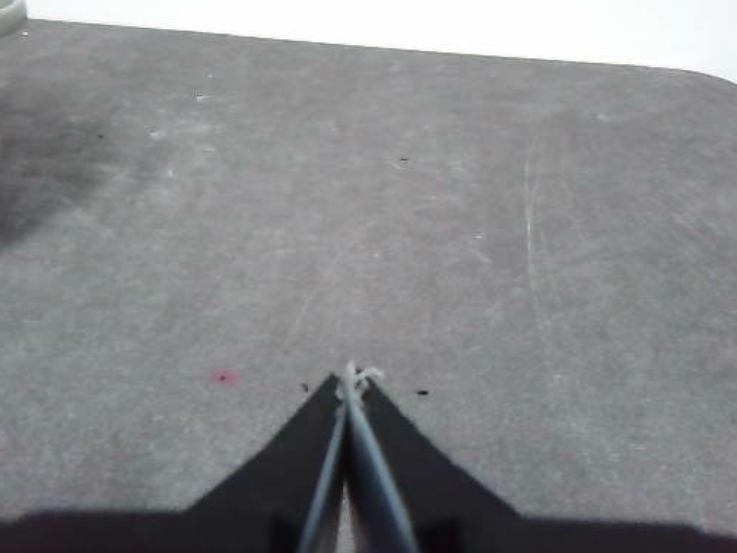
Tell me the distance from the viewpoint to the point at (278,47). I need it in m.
Its depth is about 0.694 m.

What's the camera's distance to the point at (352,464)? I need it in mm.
Maybe 114 mm.

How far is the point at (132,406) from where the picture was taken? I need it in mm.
Depth: 276 mm.

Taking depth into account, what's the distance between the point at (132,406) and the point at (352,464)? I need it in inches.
approx 7.5 in

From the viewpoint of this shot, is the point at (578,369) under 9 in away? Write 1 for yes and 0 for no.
0

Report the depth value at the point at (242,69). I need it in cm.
Roughly 62.7 cm from the viewpoint.

